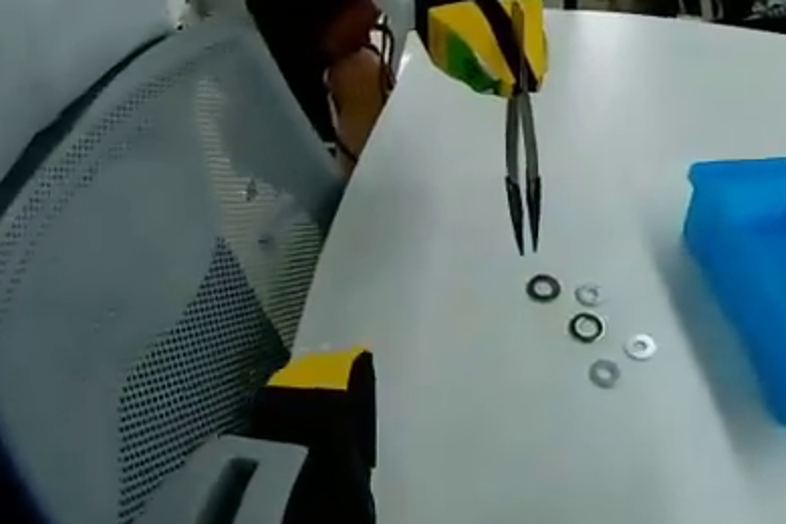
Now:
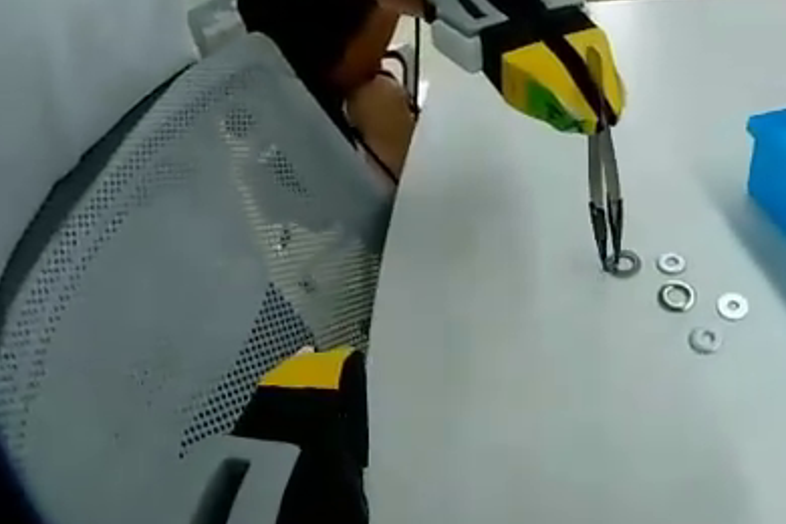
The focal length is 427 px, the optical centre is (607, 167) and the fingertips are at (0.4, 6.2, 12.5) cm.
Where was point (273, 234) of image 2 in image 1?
[239, 187]
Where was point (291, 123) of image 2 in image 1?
[259, 97]
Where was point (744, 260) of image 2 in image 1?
[662, 305]
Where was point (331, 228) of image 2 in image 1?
[285, 198]
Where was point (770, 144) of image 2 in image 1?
[709, 194]
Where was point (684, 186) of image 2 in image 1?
[620, 219]
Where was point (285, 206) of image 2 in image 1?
[245, 172]
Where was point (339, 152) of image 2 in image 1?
[300, 130]
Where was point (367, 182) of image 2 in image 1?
[323, 162]
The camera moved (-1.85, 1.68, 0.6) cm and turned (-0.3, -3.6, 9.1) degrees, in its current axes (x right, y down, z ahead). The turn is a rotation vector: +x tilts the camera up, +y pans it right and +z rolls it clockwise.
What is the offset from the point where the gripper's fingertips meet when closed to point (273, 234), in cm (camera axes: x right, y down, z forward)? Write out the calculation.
In image 1: (239, 187)
Lens distortion: too large to triangulate
Depth by eye: about 19.5 cm
Right of the camera: about -20.0 cm
Down from the camera: about 4.0 cm
From the fingertips = (right, down, depth) - fingertips = (-20.0, 4.0, 19.5) - (0.4, 6.2, 12.5) = (-20.4, -2.2, 7.0) cm
Between the fingers? no
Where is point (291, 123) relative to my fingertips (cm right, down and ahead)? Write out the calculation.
In image 1: (259, 97)
Lens distortion: too large to triangulate
Depth by eye: about 22.1 cm
Right of the camera: about -20.5 cm
Down from the camera: about -2.9 cm
From the fingertips = (right, down, depth) - fingertips = (-20.5, -2.9, 22.1) - (0.4, 6.2, 12.5) = (-20.9, -9.1, 9.6) cm
Between the fingers? no
